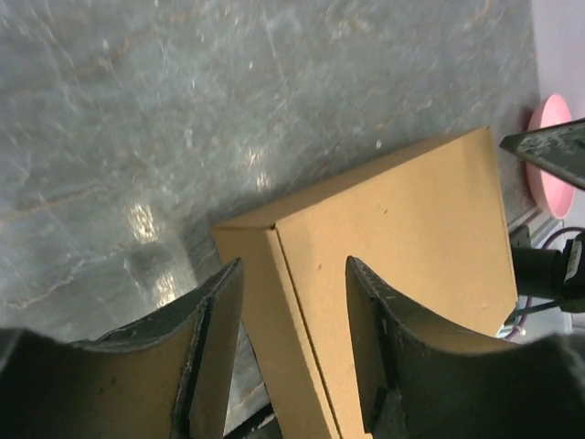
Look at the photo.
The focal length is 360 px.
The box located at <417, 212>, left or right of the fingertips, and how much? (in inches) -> Maybe 3.2 inches to the right.
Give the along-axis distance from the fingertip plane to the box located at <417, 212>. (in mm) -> About 77 millimeters, forward only.
